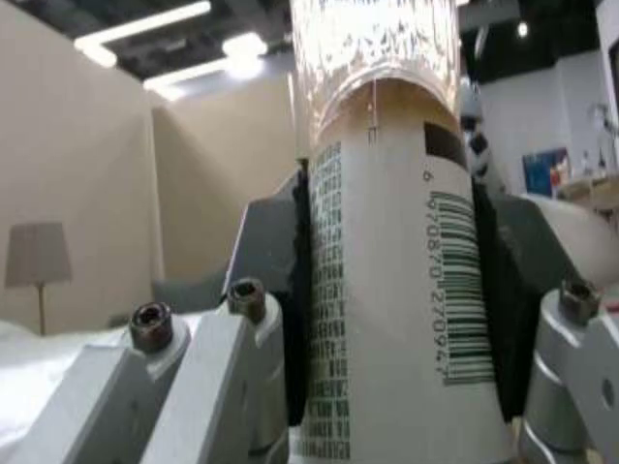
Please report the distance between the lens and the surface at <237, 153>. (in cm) ~367.3 cm.
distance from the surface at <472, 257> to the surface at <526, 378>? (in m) ~0.023 m.
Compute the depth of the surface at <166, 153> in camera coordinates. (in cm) ~381.1 cm.
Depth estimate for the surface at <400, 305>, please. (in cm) ~9.6 cm.
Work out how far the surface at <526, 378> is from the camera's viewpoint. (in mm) ~93 mm.
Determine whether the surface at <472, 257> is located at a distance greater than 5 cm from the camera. Yes.
